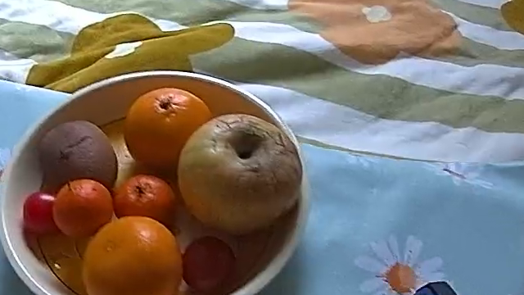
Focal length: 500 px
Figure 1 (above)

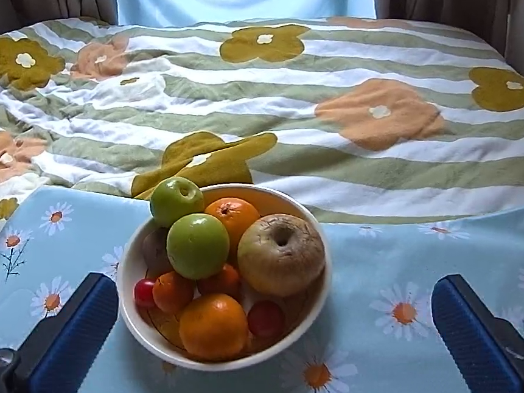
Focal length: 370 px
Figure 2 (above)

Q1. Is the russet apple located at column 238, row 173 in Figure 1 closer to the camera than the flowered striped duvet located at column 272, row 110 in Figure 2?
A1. Yes

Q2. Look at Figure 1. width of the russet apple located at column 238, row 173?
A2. Approx. 2.8 inches

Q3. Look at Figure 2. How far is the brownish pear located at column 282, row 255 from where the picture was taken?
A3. Approx. 11.2 inches

